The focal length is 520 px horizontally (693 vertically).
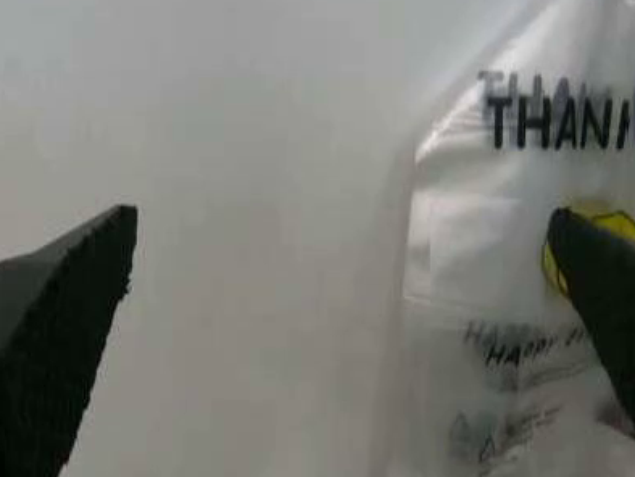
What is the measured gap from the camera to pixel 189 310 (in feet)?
1.448

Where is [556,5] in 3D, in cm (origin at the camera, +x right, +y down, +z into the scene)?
(17.9, -13.1, 39.4)

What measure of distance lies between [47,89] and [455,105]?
0.312 m

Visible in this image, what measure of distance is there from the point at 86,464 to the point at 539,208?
16.48 inches

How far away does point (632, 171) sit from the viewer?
439mm

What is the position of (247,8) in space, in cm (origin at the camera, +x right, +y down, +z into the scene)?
(-5.2, -12.9, 38.9)

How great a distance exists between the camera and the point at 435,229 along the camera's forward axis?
40.7cm

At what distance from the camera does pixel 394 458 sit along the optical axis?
1.382 ft

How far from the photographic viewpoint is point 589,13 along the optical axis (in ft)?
1.299

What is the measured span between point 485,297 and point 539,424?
12.2cm

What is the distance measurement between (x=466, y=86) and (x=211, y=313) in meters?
0.250

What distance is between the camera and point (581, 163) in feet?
1.357

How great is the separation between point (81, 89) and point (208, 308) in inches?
6.51

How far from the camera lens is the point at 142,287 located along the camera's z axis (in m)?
0.430

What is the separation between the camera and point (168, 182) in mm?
413

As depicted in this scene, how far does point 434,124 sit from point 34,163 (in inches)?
12.39

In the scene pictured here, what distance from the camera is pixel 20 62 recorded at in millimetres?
377

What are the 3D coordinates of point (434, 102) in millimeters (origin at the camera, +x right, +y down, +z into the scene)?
(94, -82, 422)
